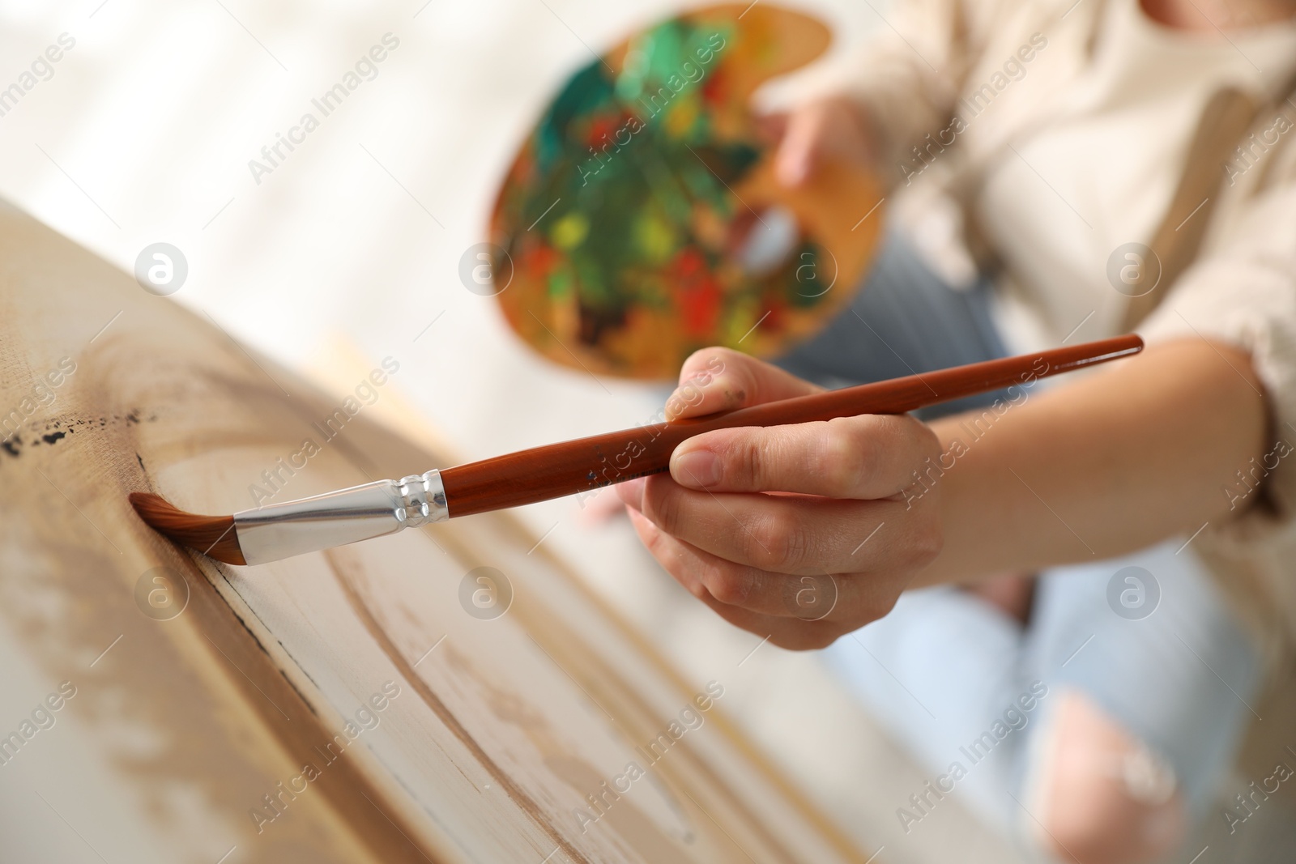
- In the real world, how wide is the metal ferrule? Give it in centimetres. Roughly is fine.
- 1 cm
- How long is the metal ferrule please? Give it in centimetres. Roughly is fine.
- 4 cm
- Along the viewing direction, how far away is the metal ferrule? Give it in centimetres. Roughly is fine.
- 23 cm
